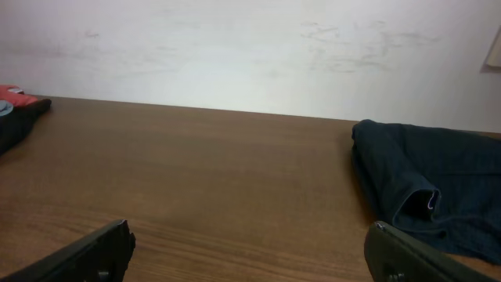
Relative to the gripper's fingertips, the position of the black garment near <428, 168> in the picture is higher.
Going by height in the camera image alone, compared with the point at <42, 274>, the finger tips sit higher.
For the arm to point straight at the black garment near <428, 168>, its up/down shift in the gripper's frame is 113 millimeters down.
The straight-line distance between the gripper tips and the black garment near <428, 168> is 366 millimeters.
